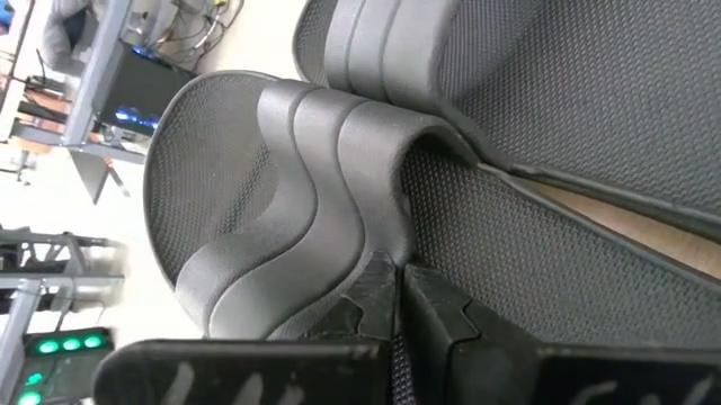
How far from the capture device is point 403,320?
0.293 feet

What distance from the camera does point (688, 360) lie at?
3.4 centimetres

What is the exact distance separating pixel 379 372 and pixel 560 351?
1.7 centimetres

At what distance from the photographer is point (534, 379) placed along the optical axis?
0.116 feet

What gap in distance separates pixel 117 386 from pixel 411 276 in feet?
0.202

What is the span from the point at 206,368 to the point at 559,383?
0.110 feet

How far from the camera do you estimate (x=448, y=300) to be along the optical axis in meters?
0.072

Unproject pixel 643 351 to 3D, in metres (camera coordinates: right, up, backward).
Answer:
(0.027, -0.014, -0.035)

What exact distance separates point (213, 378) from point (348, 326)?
3.1cm

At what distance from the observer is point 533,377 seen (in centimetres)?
3.6

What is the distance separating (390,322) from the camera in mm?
65

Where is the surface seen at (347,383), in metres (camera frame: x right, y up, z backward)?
(-0.002, -0.017, -0.035)

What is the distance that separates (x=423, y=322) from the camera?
7.3 cm

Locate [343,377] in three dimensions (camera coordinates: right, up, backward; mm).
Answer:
(-2, -16, -34)

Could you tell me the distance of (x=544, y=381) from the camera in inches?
1.37

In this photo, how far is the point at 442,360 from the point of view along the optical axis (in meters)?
0.062
